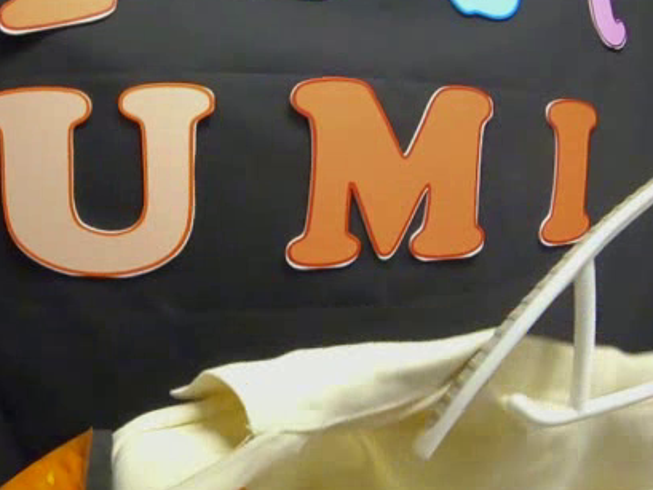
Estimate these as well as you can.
| the point at (x=16, y=58) range from camera | 59.6 centimeters |
| the point at (x=59, y=353) range from camera | 73.2 centimeters |
| the point at (x=288, y=281) range from camera | 80.9 centimeters |
| the point at (x=430, y=0) range from camera | 81.7 centimeters |
| the point at (x=436, y=316) range from camera | 92.2 centimeters |
| the point at (x=342, y=179) range from camera | 79.4 centimeters |
